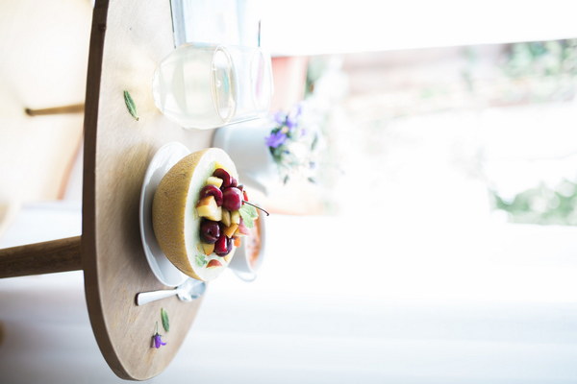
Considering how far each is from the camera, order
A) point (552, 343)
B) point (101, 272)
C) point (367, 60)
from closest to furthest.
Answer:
point (101, 272) < point (552, 343) < point (367, 60)

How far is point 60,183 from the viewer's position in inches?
57.2

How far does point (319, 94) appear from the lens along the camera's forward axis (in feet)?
7.00

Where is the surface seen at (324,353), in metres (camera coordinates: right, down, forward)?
(0.08, 0.37, 1.09)

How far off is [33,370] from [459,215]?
121cm

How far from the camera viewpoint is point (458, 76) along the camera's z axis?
7.23 feet

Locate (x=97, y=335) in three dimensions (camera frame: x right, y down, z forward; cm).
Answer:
(-27, 20, 68)

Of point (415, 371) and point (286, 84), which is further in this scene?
point (286, 84)

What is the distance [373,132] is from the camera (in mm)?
2158

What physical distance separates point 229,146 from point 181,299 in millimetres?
376

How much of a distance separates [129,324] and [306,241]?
609 millimetres

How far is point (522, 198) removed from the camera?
1.76 meters

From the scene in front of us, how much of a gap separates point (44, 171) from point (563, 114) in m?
1.82

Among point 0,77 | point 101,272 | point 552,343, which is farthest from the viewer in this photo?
point 0,77

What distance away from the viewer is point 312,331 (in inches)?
44.2

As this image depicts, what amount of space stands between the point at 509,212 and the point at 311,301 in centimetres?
104

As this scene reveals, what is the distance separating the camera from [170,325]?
3.02 ft

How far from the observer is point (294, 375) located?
107cm

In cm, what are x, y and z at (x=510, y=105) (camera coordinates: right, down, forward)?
(95, -37, 206)

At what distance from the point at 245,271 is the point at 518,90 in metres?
1.58

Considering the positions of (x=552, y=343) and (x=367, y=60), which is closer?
(x=552, y=343)

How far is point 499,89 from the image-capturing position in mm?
2090

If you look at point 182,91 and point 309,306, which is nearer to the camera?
point 182,91
